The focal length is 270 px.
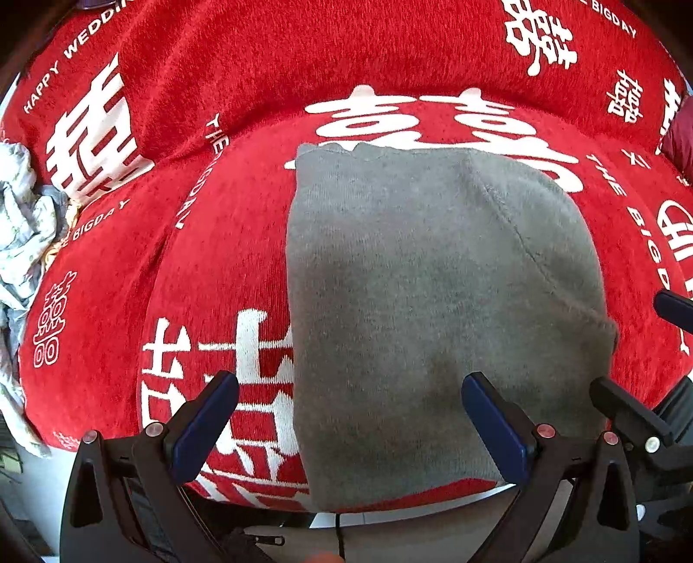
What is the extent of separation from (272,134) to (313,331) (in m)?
0.340

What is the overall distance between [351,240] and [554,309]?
0.130 m

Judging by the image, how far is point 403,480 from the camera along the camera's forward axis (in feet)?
0.369

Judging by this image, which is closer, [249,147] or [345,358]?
[345,358]

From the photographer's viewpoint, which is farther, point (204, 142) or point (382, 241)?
point (204, 142)

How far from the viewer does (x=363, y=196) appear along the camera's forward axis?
7.21 inches

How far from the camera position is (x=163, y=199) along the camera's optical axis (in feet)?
1.096

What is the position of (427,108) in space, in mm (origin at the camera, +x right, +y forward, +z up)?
(120, 323, 284)

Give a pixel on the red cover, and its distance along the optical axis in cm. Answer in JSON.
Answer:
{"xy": [216, 268], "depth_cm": 22.0}

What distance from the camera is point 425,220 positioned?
6.46 inches

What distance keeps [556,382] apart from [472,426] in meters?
0.055

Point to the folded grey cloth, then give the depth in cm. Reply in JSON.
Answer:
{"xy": [433, 312], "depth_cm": 13.3}

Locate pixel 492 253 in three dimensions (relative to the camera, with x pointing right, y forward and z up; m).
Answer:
(0.087, 0.144, 0.025)

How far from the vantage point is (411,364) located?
12.4cm

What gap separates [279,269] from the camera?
204mm

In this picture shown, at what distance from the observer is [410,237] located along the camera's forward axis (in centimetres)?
15.6

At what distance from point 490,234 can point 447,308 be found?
0.062 metres

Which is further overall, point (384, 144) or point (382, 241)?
point (384, 144)

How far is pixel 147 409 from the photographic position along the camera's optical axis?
0.189 meters
